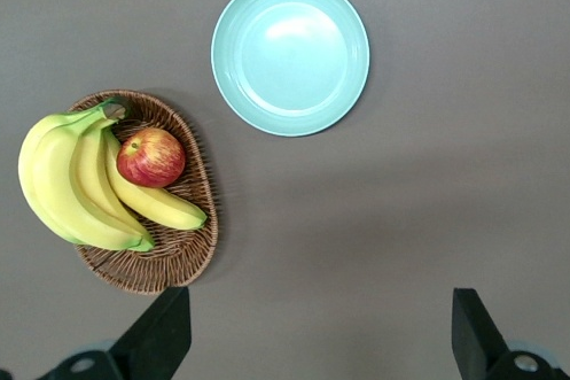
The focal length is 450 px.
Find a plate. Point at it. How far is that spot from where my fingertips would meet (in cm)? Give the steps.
Where the fingertips would meet: pixel (323, 297), depth: about 16.4 cm
Plate: pixel (290, 38), depth: about 56.6 cm
Ahead = object depth - fingertip depth = 56.6 - 16.4 = 40.2 cm
Right of the fingertips: about -6.6 cm
Down from the fingertips: about -17.7 cm
Straight-line distance = sqrt(ahead^2 + right^2 + down^2) = sqrt(40.2^2 + (-6.6)^2 + (-17.7)^2) = 44.4 cm
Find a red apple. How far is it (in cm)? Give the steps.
Pixel: (149, 161)
Edge pixels: (130, 138), (173, 181)
Span in pixels = sqrt((173 - 130)^2 + (181 - 138)^2) = 61 px
Real span: about 7.3 cm
Distance from the camera = focal length * real span / span in pixels = 450 * 7.3 / 61 = 53.9 cm
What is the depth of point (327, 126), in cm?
56.3
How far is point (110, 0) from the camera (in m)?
0.57
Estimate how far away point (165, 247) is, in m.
0.61
